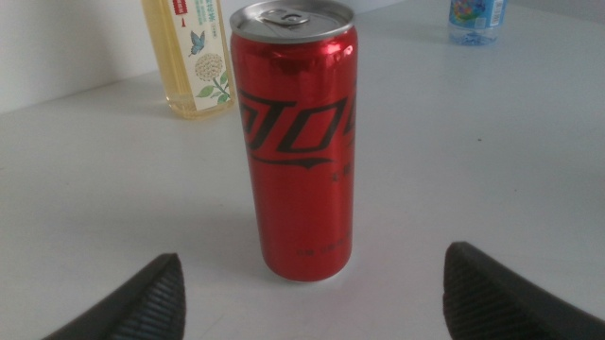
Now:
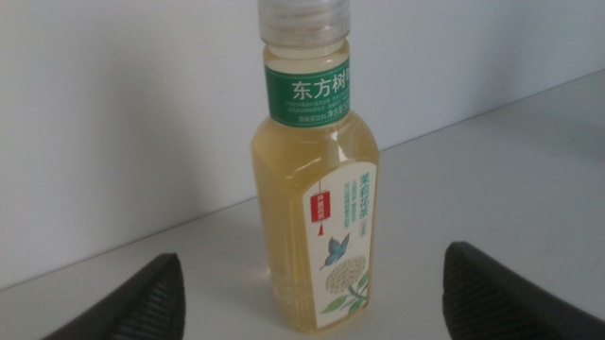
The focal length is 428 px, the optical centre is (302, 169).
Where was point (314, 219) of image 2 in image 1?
[176, 12]
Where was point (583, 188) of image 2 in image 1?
[390, 47]
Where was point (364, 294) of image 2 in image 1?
[227, 91]
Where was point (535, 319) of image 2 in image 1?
on the gripper
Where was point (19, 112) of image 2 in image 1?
out of view
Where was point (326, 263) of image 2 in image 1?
[192, 52]
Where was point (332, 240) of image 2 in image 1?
[192, 33]
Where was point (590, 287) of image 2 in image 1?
[375, 85]
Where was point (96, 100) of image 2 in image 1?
out of view
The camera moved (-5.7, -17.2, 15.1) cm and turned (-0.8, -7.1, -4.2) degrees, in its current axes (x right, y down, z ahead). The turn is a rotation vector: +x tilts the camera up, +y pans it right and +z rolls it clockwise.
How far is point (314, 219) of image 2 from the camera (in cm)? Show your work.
In image 1: (176, 12)
Lens distortion: small
Corrected for the turn = (176, 12) rotated by (0.8, 7.1, 4.2) degrees = (243, 3)
Disparity in y = 3 - 219 = -216 px
Pixels from centre = 3 - 169 = -166 px
Depth = (focal length * move down - pixels from centre * move ahead) / disparity = (428 * (-17.2) - (-166) * 15.1) / (-216) = (-7361.6 - (-2506.6)) / (-216) = -4855 / (-216) = 22.5 cm
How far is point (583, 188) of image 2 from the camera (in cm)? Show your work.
In image 1: (390, 47)
Lens distortion: small
Corrected for the turn = (390, 47) rotated by (0.8, 7.1, 4.2) degrees = (457, 45)
Disparity in y = 45 - 188 = -143 px
Pixels from centre = 45 - 169 = -124 px
Depth = (focal length * move down - pixels from centre * move ahead) / disparity = (428 * (-17.2) - (-124) * 15.1) / (-143) = (-7361.6 - (-1872.4)) / (-143) = -5489.2 / (-143) = 38.4 cm
